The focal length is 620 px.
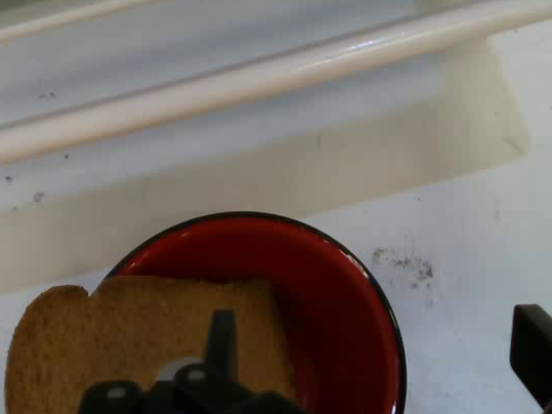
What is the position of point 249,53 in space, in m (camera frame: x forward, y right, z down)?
(0.442, -0.019, -0.109)

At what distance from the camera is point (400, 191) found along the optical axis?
0.377 m

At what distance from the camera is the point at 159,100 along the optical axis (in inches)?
10.99

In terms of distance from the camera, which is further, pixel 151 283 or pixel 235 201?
pixel 235 201

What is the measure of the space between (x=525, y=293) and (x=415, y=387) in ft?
0.262

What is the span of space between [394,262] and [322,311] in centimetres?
6.2

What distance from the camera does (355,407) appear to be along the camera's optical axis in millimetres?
299

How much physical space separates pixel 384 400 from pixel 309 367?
2.29 inches

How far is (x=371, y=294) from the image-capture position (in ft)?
0.963

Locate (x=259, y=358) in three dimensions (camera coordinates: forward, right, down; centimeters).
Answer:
(28.7, -0.8, 7.0)

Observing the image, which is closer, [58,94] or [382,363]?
[382,363]

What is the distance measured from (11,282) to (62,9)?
0.639ft

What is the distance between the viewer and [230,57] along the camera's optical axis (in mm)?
442

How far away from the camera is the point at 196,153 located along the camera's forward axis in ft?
1.340

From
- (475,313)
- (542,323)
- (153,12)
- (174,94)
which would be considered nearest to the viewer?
(542,323)

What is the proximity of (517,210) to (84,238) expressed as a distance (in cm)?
26.2

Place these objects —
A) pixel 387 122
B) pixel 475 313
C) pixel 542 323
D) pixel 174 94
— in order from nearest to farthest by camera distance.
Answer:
pixel 542 323
pixel 174 94
pixel 475 313
pixel 387 122

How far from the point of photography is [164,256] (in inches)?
12.17

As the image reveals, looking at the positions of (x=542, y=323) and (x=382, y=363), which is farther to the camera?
(x=382, y=363)

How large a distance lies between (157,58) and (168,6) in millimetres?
49

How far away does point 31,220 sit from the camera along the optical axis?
0.400m

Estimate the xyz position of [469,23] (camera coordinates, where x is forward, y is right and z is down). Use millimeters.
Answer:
(278, 85, -81)

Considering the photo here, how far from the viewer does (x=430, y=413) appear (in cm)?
31.8
